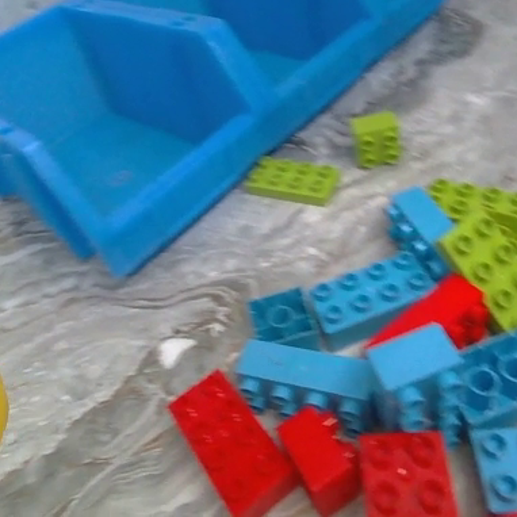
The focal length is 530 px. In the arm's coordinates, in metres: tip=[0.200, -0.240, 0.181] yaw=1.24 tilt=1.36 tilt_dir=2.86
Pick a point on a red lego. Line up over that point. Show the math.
Red lego: pixel (253, 475)
Going straight down, the gripper lands: below the image
Gap right in the image ≈ -0.036 m
Gap up in the image ≈ 0.051 m
Image right, in the arm's axes = (cos(yaw), sin(yaw)) = (cos(1.24), sin(1.24)) = (0.325, 0.946)
Image up, in the arm's axes = (-sin(yaw), cos(yaw)) = (-0.946, 0.325)
Move = gap right · image right + gap up · image up = -0.036 · (0.325, 0.946) + 0.051 · (-0.946, 0.325) = (-0.060, -0.017) m
Target = tip + move = (0.200, -0.240) + (-0.060, -0.017) = (0.140, -0.257) m
Length of the move = √((-0.060)² + (-0.017)²) = 0.062 m
Already lined up (within 0.02 m)? 0.062 ≥ 0.02, so no
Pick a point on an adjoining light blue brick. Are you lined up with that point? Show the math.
Adjoining light blue brick: pixel (352, 306)
Going straight down, the gripper lands: below the image
Gap right in the image ≈ 0.017 m
Gap up in the image ≈ 0.132 m
Image right, in the arm's axes = (cos(yaw), sin(yaw)) = (cos(1.24), sin(1.24)) = (0.325, 0.946)
Image up, in the arm's axes = (-sin(yaw), cos(yaw)) = (-0.946, 0.325)
Move = gap right · image right + gap up · image up = 0.017 · (0.325, 0.946) + 0.132 · (-0.946, 0.325) = (-0.119, 0.059) m
Target = tip + move = (0.200, -0.240) + (-0.119, 0.059) = (0.081, -0.181) m
Length of the move = √((-0.119)² + 0.059²) = 0.133 m
Lined up (within 0.02 m)? 0.133 ≥ 0.02, so no
